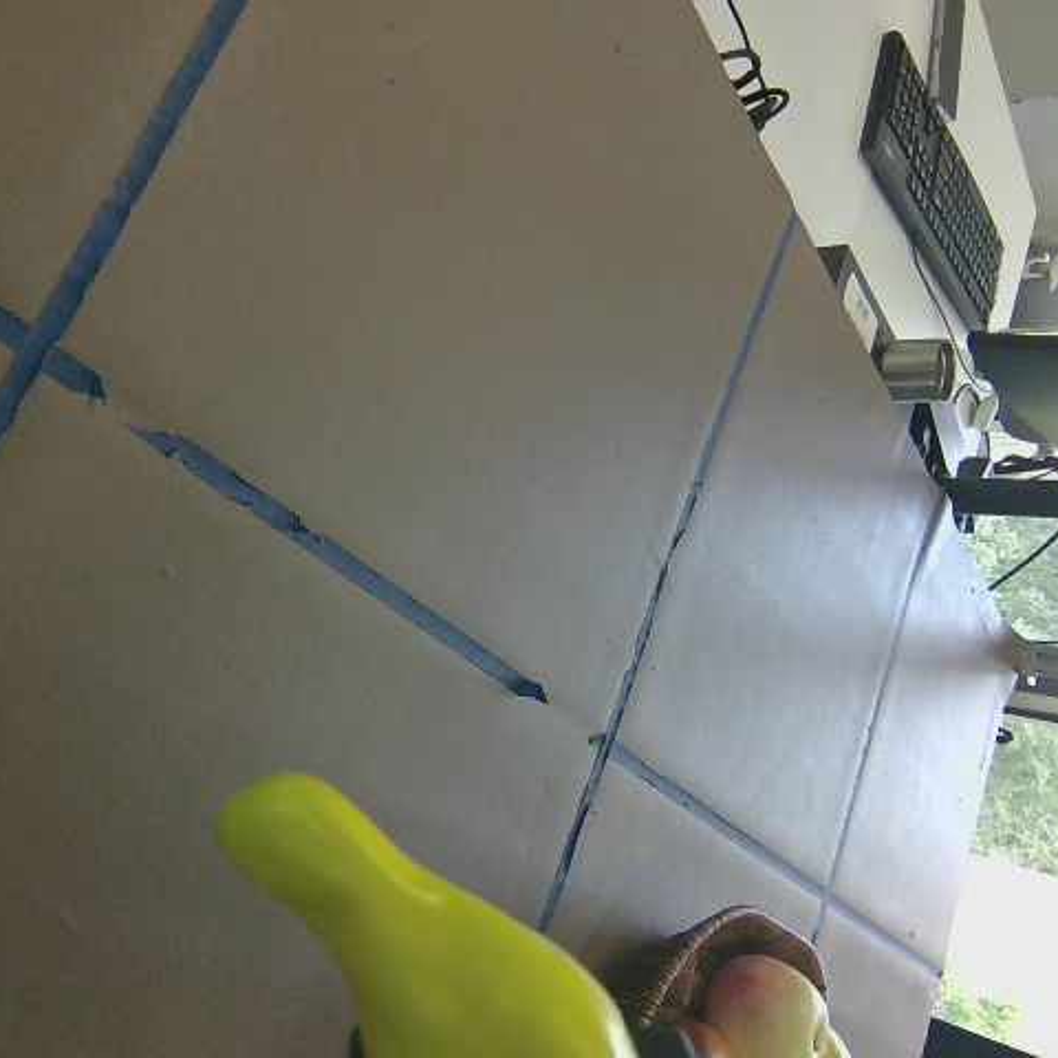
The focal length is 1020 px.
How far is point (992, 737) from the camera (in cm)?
121.3
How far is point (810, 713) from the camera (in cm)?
80.9
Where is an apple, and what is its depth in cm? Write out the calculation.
Position in the image: (763, 1003)
Opposite edges: (704, 1006), (825, 1006)
Apparent size = 825 - 704 = 121 px
Physical size: about 8.1 cm
Distance = focal length * physical size / apparent size = 1020 * 8.1 / 121 = 68.3 cm
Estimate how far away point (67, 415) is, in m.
0.340
